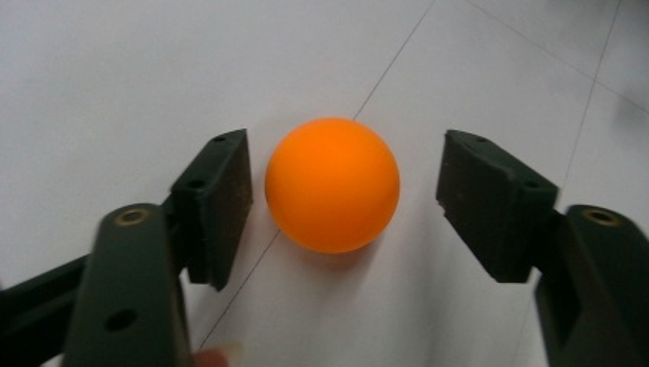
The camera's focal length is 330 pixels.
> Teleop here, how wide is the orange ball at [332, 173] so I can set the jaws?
38 millimetres
